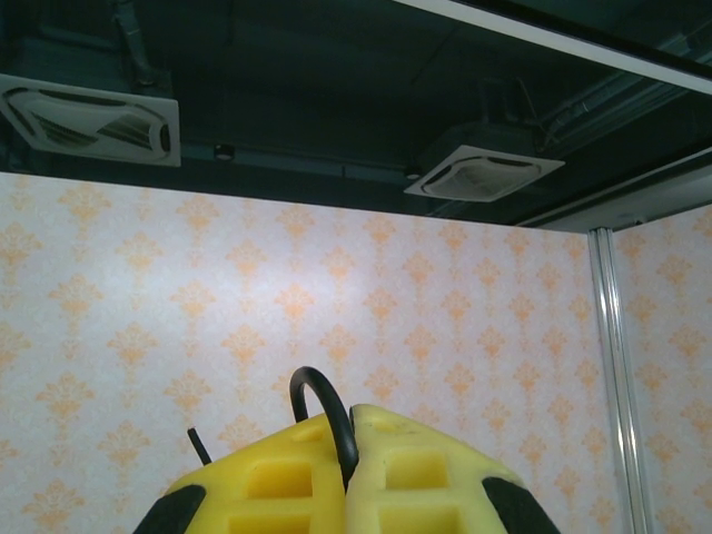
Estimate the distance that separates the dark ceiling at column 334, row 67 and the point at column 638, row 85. 192 cm.
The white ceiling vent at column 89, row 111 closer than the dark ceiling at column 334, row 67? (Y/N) Y.
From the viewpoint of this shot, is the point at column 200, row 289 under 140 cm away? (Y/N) Y.
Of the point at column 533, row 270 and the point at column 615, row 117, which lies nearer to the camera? The point at column 533, row 270.
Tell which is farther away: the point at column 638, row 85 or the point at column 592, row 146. The point at column 592, row 146.
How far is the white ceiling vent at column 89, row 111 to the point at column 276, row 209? 230 cm.
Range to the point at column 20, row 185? 55 cm.
